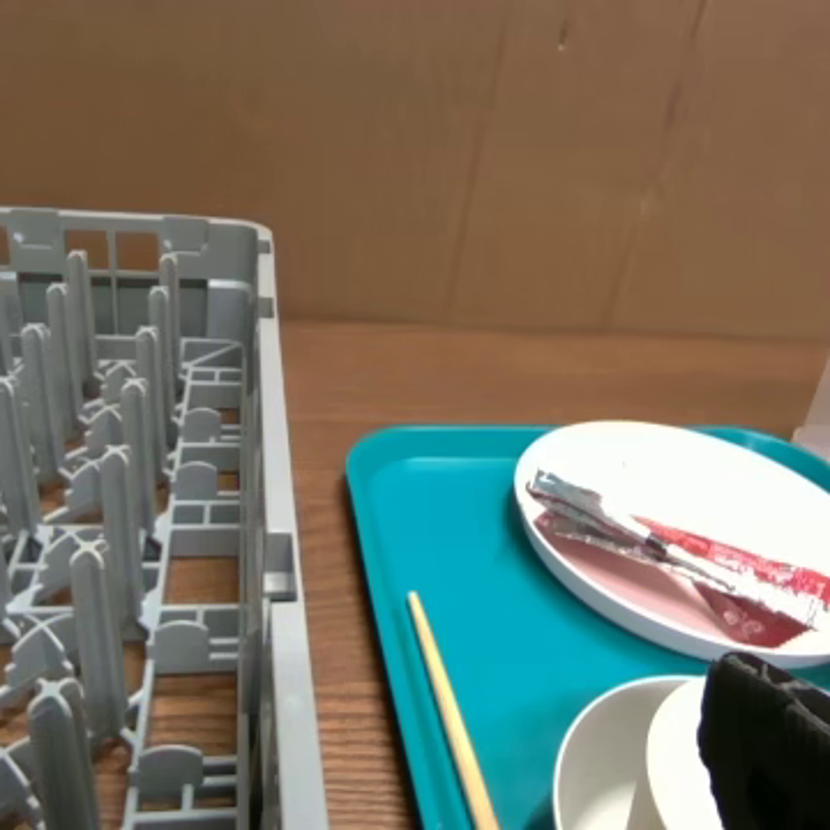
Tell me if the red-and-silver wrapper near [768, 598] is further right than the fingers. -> Yes
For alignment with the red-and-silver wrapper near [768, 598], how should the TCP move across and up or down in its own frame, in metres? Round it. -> Go 0.18 metres to the right and 0.13 metres down.
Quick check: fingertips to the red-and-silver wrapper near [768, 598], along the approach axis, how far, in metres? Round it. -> Still 0.18 metres.
